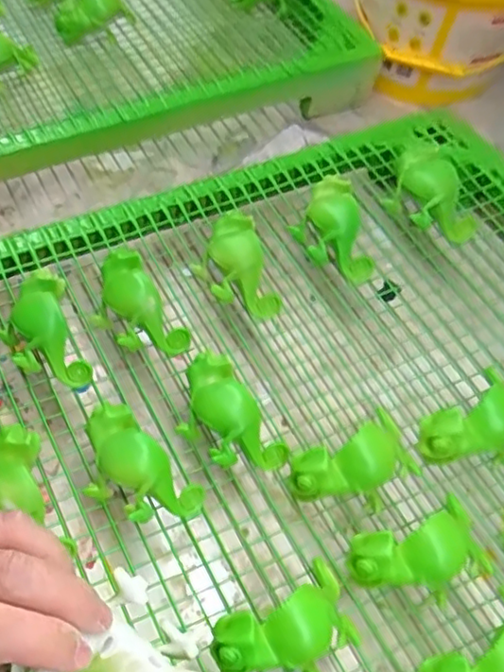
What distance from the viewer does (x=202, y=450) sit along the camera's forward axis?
45.0 cm

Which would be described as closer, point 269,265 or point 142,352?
point 142,352

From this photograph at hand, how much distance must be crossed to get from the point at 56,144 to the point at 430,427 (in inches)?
16.85

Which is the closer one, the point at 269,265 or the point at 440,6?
the point at 269,265

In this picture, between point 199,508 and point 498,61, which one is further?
point 498,61

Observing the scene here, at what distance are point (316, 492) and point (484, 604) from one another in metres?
0.128

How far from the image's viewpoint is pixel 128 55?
0.768m

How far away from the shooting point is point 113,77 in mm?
798

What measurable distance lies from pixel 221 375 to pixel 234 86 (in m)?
0.369

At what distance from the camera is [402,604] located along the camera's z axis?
40.7cm

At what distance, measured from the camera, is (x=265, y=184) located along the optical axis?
0.622m

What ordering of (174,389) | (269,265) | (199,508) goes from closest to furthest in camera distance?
(199,508), (174,389), (269,265)

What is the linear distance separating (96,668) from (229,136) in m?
0.627

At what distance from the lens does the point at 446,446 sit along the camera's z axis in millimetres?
454

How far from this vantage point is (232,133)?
74.4 cm

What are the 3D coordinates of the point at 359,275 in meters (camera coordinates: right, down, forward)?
(0.087, -0.047, 0.569)

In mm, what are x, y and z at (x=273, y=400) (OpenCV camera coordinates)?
(14, 53, 490)

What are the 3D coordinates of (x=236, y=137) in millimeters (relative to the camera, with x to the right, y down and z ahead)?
(-25, -219, 746)

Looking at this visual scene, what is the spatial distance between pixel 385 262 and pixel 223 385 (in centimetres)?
21.9

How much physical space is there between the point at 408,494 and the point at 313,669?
15.0 centimetres

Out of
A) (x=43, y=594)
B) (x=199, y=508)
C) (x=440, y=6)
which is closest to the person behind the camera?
(x=43, y=594)

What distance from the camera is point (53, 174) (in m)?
0.654

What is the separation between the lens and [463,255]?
602 millimetres
